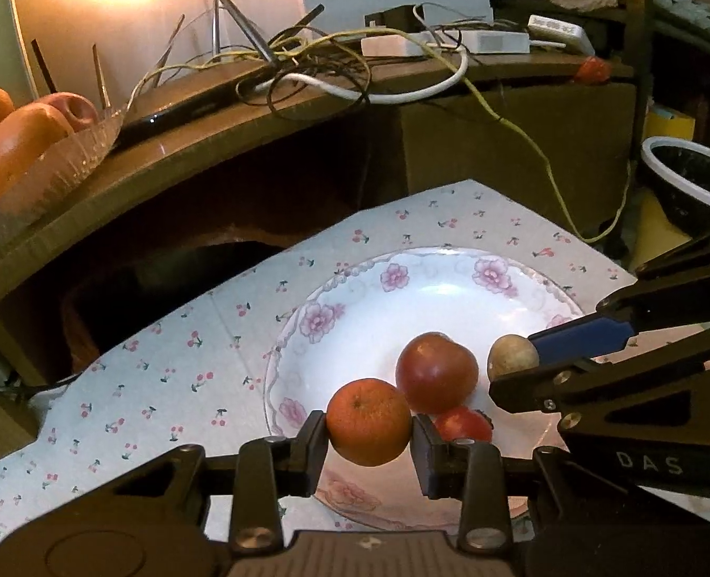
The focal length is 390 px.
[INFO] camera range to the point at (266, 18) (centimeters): 51.5
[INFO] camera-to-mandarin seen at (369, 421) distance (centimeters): 13.6
